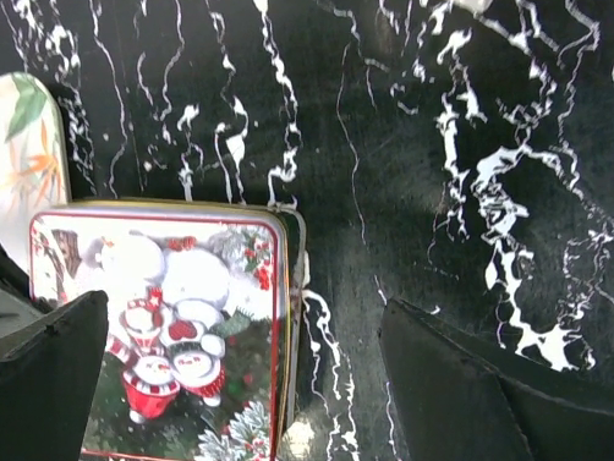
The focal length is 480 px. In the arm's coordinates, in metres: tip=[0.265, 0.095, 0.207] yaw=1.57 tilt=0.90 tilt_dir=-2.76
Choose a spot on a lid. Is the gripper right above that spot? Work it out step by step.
Lid: at (179, 336)
Spot straight below the gripper: (364, 256)
Offset right in the image: about -0.103 m
Offset up in the image: about -0.049 m
Image right, in the arm's axes = (cos(yaw), sin(yaw)) = (cos(1.57), sin(1.57)) = (0.001, 1.000)
Image up, in the arm's axes = (-sin(yaw), cos(yaw)) = (-1.000, 0.001)
Move = offset right * image right + offset up * image up = -0.103 * (0.001, 1.000) + (-0.049) * (-1.000, 0.001) = (0.049, -0.103) m
Goal = tip + move = (0.265, 0.095) + (0.049, -0.103) = (0.314, -0.008) m
Length of the move = sqrt(0.049^2 + (-0.103)^2) = 0.114 m
Lined up (within 0.02 m)? 0.114 >= 0.02, so no
